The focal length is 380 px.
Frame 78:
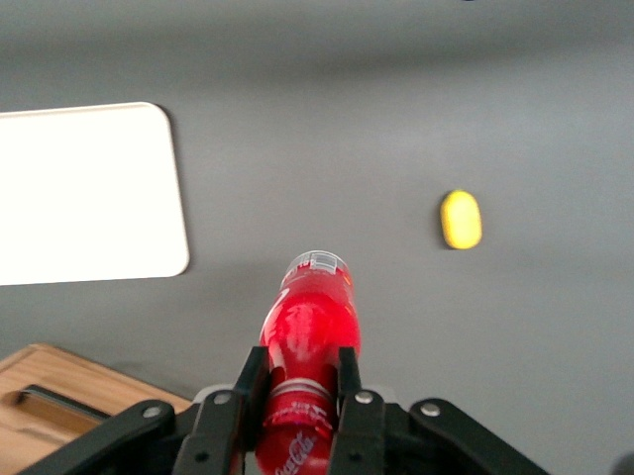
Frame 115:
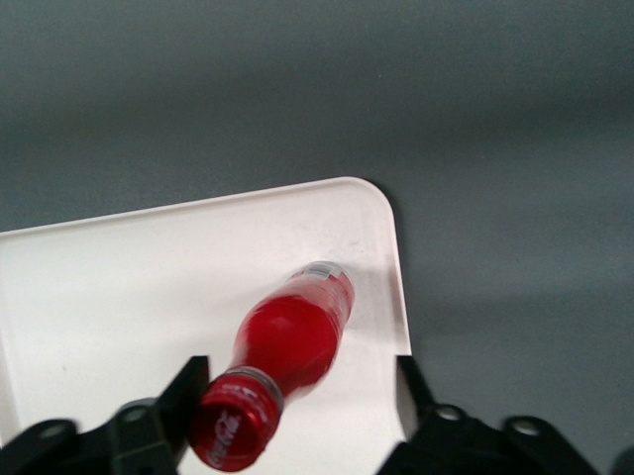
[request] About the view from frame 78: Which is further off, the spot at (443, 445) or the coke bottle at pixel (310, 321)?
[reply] the coke bottle at pixel (310, 321)
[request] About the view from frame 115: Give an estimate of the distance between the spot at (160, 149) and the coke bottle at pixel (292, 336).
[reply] 223 millimetres
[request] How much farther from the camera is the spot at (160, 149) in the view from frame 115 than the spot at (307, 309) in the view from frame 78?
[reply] 132 millimetres
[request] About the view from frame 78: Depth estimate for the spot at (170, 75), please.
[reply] 550 millimetres
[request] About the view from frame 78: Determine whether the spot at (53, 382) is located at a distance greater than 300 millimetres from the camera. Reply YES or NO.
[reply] YES
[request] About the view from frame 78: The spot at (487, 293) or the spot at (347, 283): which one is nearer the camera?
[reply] the spot at (347, 283)
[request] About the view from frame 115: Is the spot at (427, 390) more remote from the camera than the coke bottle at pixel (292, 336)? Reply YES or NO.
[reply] NO
